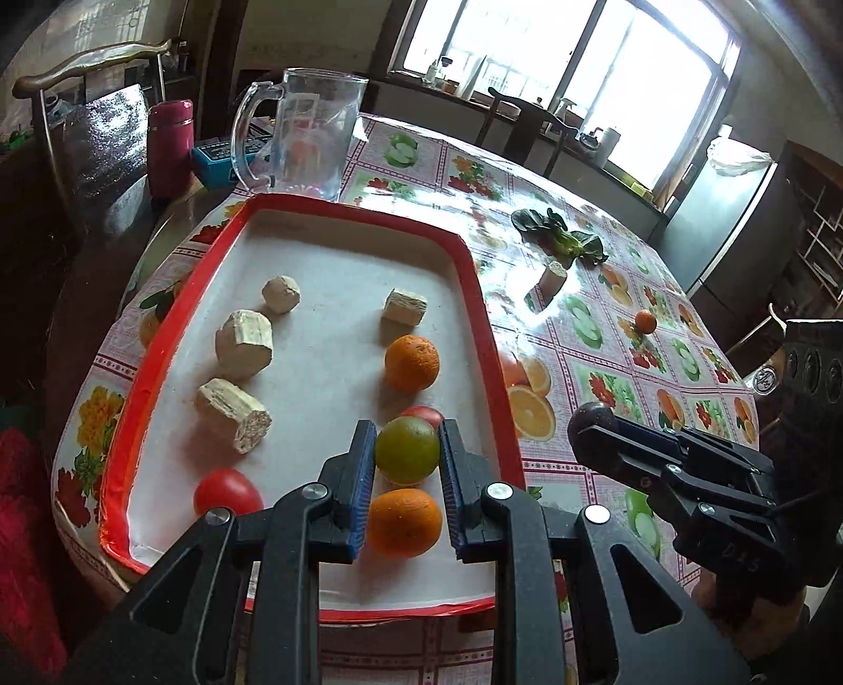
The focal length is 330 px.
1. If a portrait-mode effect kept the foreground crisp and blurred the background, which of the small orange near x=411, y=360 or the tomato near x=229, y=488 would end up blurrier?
The small orange.
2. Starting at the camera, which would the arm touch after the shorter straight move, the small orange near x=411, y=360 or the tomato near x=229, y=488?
The tomato.
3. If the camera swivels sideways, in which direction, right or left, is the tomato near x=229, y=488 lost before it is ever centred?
Right.
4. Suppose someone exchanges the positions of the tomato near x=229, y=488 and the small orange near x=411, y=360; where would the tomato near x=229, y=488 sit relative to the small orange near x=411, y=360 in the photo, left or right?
Right.
